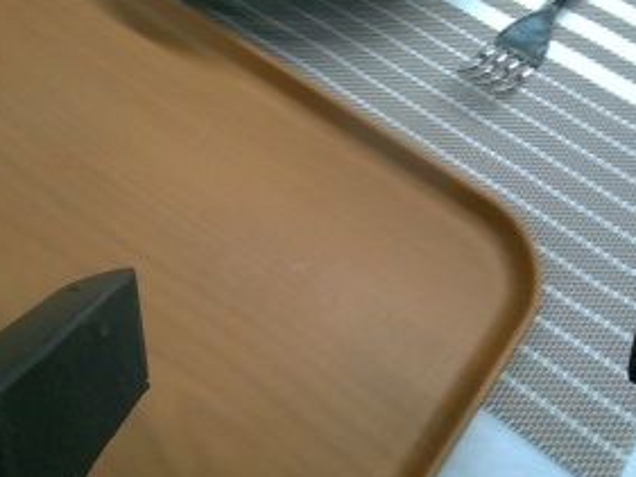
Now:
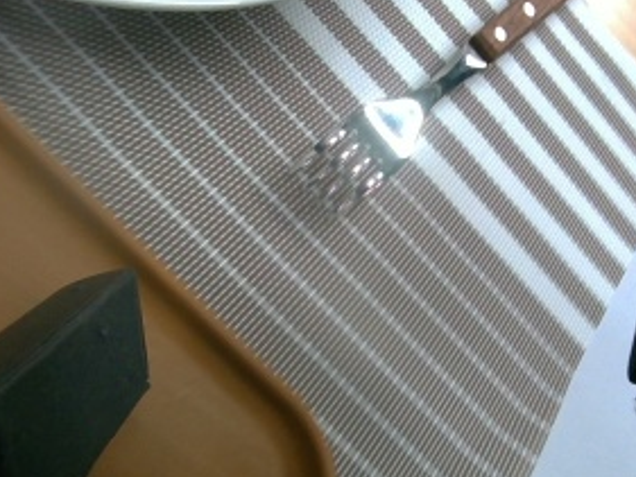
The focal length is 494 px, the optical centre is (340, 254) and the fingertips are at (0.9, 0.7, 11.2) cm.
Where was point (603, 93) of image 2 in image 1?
out of view
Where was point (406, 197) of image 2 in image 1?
[550, 83]
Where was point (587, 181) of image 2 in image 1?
out of view
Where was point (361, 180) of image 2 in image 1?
[511, 78]
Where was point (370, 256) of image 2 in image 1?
[531, 125]
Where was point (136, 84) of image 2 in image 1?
[348, 52]
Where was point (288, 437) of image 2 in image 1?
[498, 237]
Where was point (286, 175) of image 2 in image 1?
[456, 85]
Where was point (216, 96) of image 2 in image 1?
[398, 49]
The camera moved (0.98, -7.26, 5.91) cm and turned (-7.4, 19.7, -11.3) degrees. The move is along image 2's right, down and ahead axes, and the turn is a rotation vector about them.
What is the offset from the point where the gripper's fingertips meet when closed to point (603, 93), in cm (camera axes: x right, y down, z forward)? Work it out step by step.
Match in image 1: out of view, so can't triangulate
Depth: about 22.7 cm
Right of the camera: about 12.2 cm
Down from the camera: about -7.5 cm
From the fingertips = (right, down, depth) - fingertips = (12.2, -7.5, 22.7) - (0.9, 0.7, 11.2) = (11.3, -8.2, 11.5) cm
Between the fingers? no
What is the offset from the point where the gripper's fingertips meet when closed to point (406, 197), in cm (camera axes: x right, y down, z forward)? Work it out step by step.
Match in image 1: (550, 83)
Lens distortion: small
Corrected for the turn = (550, 83) rotated by (7.4, -19.7, 11.3) degrees = (408, 55)
Shift in y = 55 - 197 = -142 px
Pixels from centre = 55 - 254 = -199 px
Depth = (focal length * move down - pixels from centre * move ahead) / shift = (494 * (-7.26) - (-199) * 5.91) / (-142) = (-3586.44 - (-1176.09)) / (-142) = -2410.35 / (-142) = 17.0 cm
Right of the camera = (x - centre x) * depth / focal length = (406 - 340) * 17.0 / 494 = 2.3 cm
Down from the camera = (y - centre y) * depth / focal length = (197 - 254) * 17.0 / 494 = -2.0 cm
From the fingertips = (right, down, depth) - fingertips = (2.3, -2.0, 17.0) - (0.9, 0.7, 11.2) = (1.4, -2.7, 5.8) cm
Between the fingers? no
